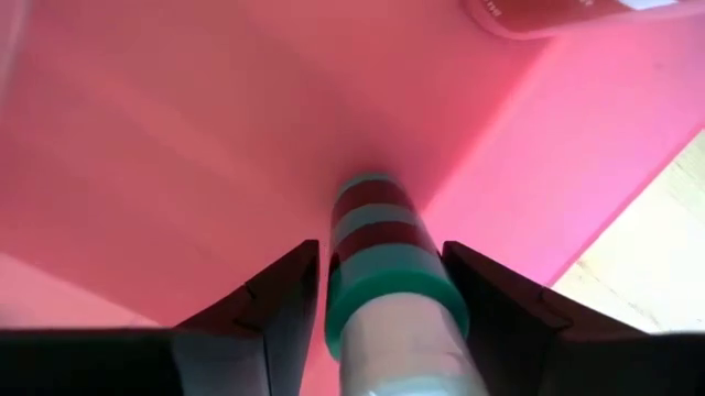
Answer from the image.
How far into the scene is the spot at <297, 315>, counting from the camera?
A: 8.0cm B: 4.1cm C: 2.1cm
A
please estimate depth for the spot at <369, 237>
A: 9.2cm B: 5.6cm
A
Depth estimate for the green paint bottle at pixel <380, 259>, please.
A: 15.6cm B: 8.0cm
B
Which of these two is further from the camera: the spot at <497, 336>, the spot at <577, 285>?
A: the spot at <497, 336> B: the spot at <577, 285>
B
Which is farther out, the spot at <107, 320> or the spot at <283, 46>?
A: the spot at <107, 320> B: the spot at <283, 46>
A
